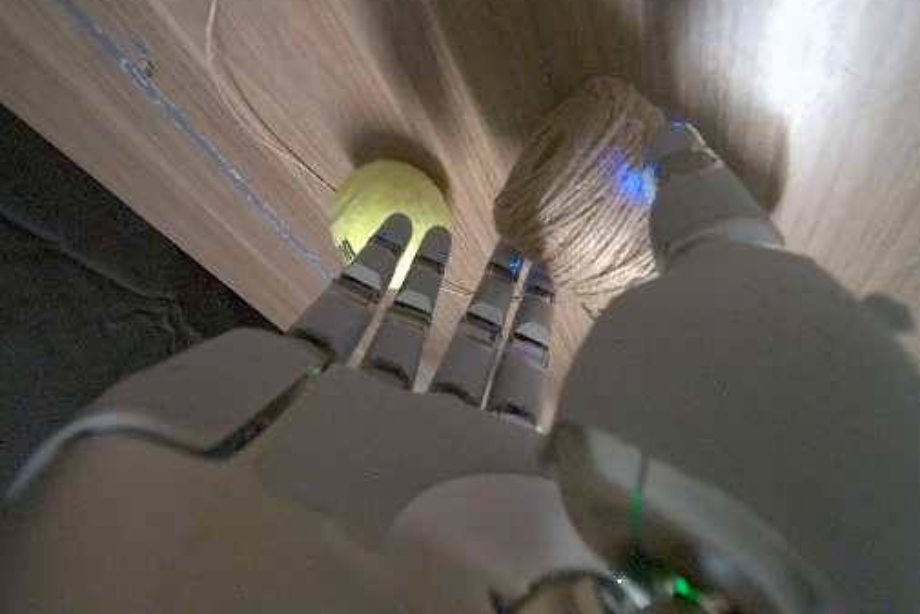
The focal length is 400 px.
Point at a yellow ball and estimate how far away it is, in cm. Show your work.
Position in the image: (387, 188)
Edge pixels: (346, 263), (422, 174)
Span in the image = √((422 - 346)² + (263 - 174)²) = 117 px
Actual span ≈ 6.0 cm
Distance from the camera = focal length · actual span / span in the image = 400 · 6.0 / 117 = 20.5 cm
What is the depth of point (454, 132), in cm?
20.8
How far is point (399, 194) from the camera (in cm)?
21.0
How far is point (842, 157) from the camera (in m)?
0.149
